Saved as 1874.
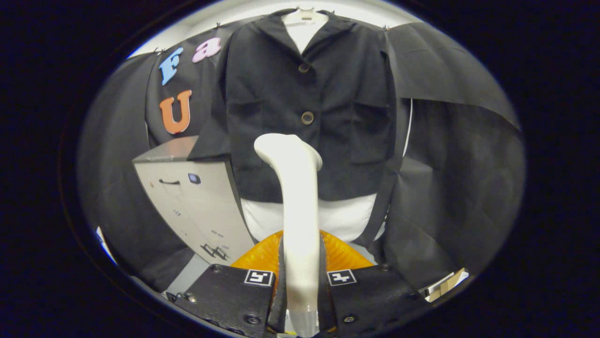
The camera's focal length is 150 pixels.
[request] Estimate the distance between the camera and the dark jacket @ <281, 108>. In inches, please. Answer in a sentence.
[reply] The dark jacket @ <281, 108> is at a depth of 10.8 inches.
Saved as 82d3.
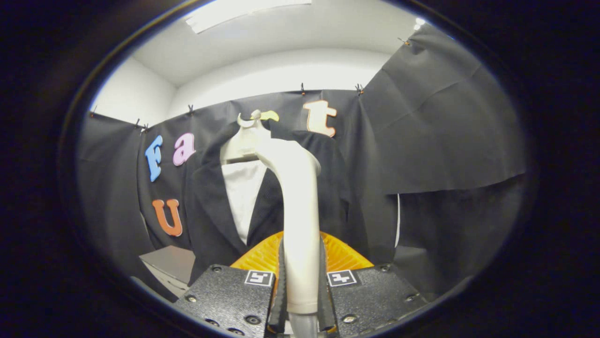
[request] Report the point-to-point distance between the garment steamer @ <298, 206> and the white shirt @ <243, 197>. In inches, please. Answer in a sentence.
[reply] A straight line from the garment steamer @ <298, 206> to the white shirt @ <243, 197> would be 8.3 inches long.
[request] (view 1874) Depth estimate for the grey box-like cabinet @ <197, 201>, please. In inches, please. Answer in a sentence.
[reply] The grey box-like cabinet @ <197, 201> appears at a camera distance of 15.3 inches.
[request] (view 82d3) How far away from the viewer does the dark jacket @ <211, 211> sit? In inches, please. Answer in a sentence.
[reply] The dark jacket @ <211, 211> lies at roughly 9.4 inches from the camera.
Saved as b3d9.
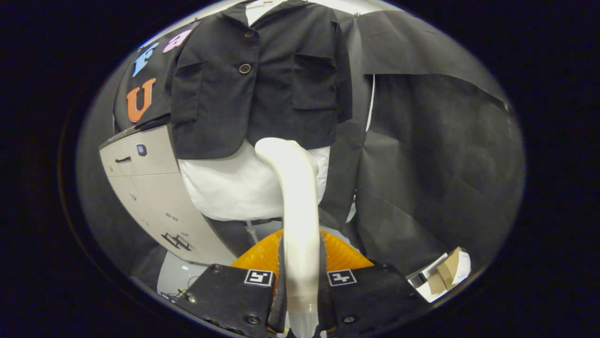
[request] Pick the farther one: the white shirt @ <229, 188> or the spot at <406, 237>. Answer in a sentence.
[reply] Comparing how far the white shirt @ <229, 188> and the spot at <406, 237> are from the camera, the farther is the spot at <406, 237>.
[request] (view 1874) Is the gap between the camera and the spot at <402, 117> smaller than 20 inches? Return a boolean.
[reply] False
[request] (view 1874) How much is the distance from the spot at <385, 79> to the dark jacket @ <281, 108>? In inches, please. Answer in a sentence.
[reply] As the crow flies, the spot at <385, 79> to the dark jacket @ <281, 108> is 10.6 inches.
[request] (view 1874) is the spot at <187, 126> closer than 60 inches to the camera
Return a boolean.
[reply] True
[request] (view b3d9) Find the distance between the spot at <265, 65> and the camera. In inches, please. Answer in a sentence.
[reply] Seen from the camera, the spot at <265, 65> lies at a depth of 8.5 inches.
